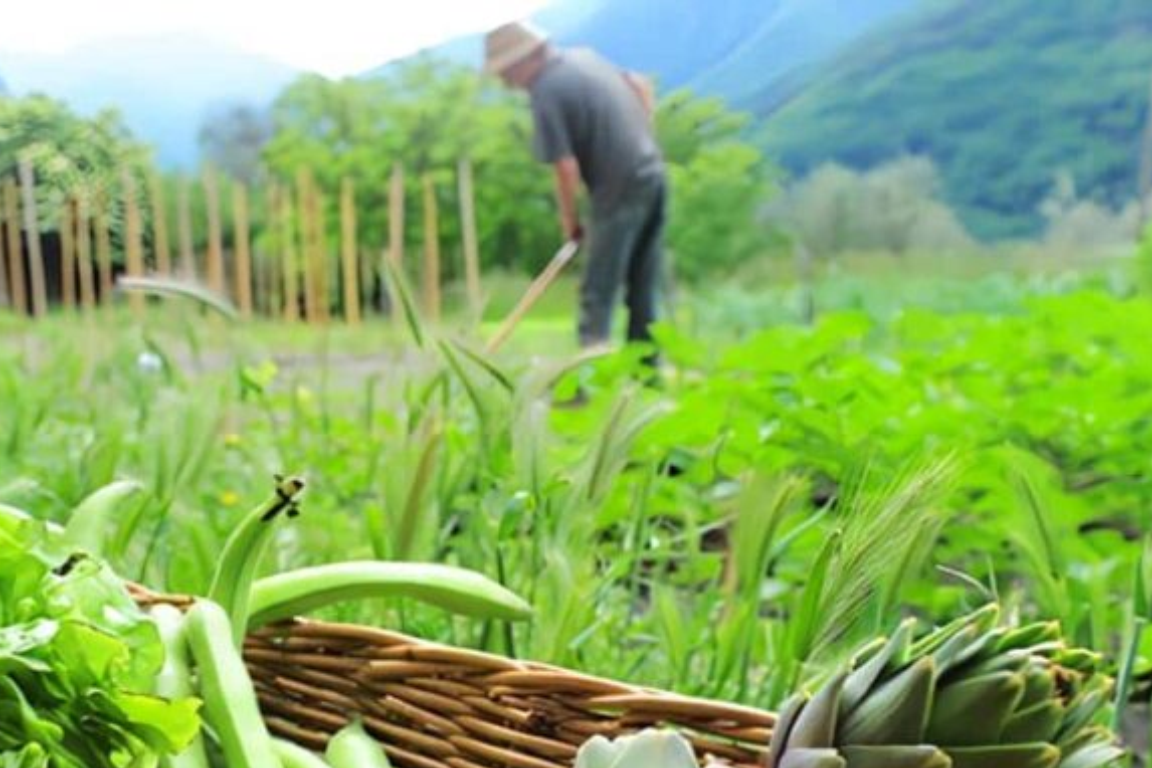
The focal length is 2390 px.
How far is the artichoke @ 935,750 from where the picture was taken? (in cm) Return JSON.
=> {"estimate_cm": 55.1}
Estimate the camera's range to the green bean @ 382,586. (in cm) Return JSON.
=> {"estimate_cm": 80.1}
